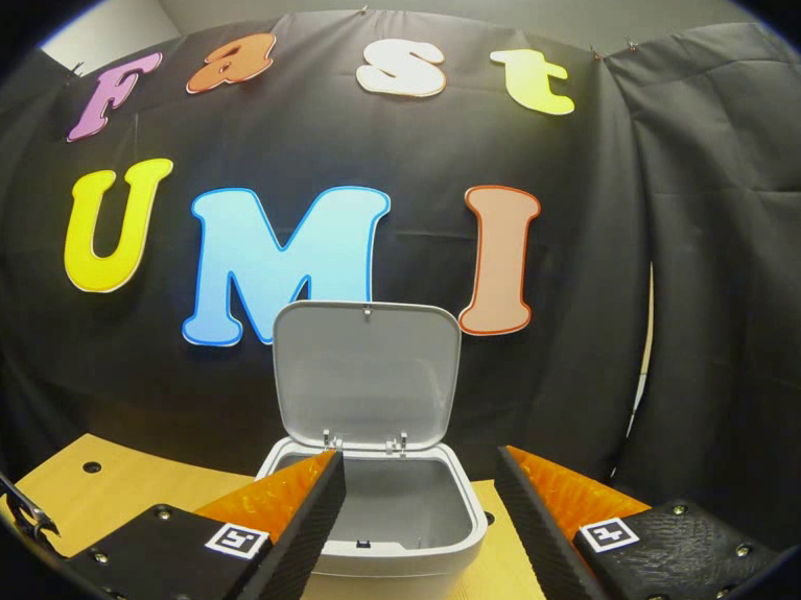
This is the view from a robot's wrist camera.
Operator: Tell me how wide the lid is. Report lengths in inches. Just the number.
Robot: 7.5
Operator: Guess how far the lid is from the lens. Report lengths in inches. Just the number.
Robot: 12.9
